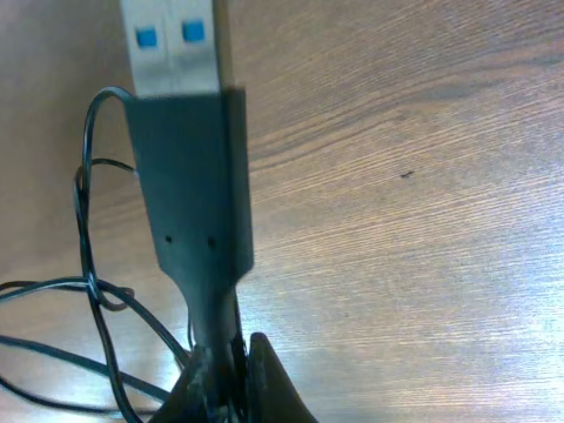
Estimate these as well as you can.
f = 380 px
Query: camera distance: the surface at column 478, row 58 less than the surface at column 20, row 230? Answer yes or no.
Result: Yes.
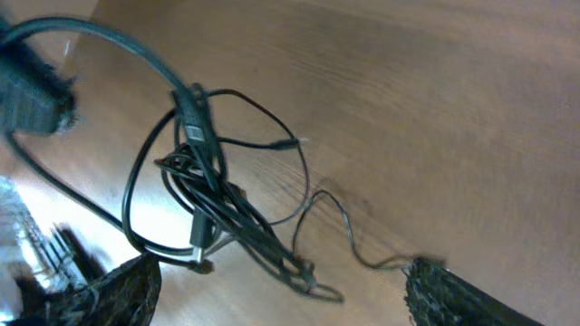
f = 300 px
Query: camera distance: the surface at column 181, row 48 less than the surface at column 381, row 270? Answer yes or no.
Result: No.
